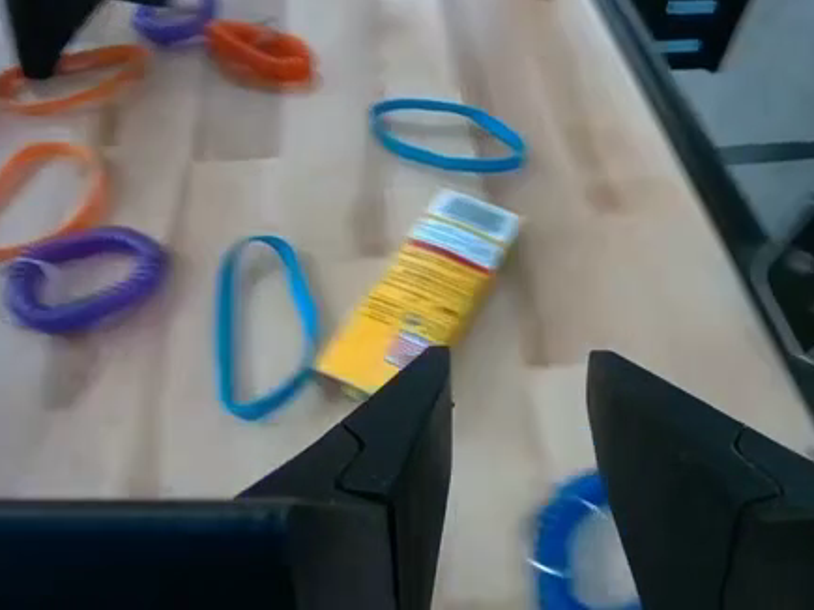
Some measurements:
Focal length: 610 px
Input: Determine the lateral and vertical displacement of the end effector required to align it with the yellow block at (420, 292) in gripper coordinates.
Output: The gripper should go 2.6 cm left and 2.3 cm down.
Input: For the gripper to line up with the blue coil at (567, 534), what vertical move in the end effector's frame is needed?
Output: Should be 7.4 cm down.
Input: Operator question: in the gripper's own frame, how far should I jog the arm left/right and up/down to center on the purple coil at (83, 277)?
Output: Aligning the claw with the purple coil at (83, 277) in the gripper's own frame takes 15.5 cm left and 2.3 cm down.
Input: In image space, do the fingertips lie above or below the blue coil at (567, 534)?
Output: The fingertips appear above the blue coil at (567, 534) in the picture.
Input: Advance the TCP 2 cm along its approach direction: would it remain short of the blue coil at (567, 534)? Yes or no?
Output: Yes.
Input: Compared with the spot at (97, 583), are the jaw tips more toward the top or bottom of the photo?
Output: The jaw tips are closer to the top edge than the spot at (97, 583).
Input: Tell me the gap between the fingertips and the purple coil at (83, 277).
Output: 19.5 cm, roughly.
